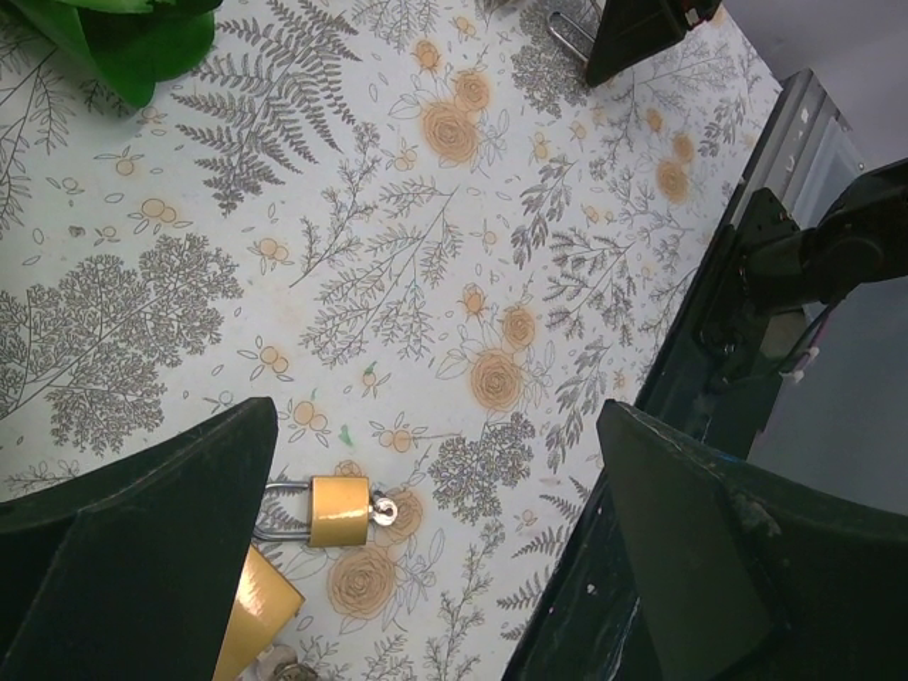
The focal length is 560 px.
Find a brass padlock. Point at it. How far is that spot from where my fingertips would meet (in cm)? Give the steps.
Where the fingertips would meet: pixel (437, 413), depth ≈ 14.9 cm
Brass padlock: pixel (342, 510), depth ≈ 29.4 cm
Forward = object depth − fingertip depth = 29.4 − 14.9 = 14.5 cm
Right of the fingertips ≈ -5.2 cm
Down from the fingertips ≈ 6.9 cm
Straight-line distance = √(forward² + right² + down²) = √(14.5² + (-5.2)² + 6.9²) = 16.9 cm
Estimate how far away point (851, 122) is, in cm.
63.6
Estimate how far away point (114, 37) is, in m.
0.277
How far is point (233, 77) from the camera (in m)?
0.315
